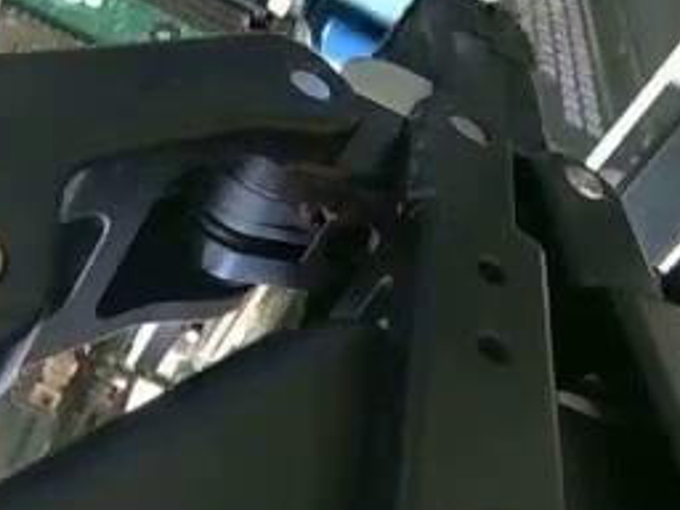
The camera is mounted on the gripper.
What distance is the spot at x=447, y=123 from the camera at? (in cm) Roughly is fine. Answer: 13
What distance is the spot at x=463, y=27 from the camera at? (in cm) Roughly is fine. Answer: 16
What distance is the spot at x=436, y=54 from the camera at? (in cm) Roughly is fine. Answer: 16
